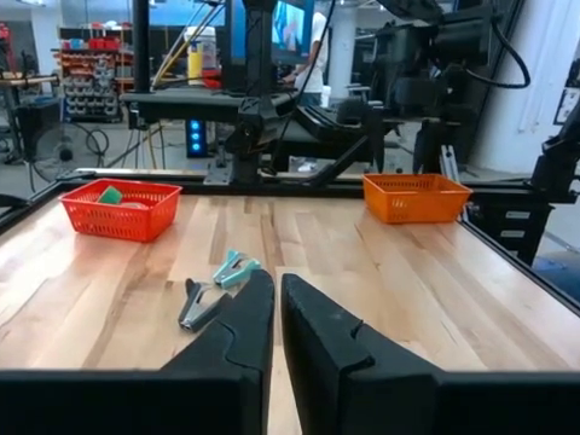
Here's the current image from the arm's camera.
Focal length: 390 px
Along the viewing direction, how far away is the teal staple remover seen at <233, 272> in mm? Format: JSON
Answer: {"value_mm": 469}
How big is the sideways gap from the hand to the teal staple remover seen at <233, 272>, and which way in mm? Format: JSON Use signs: + is right.
Answer: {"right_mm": -21}
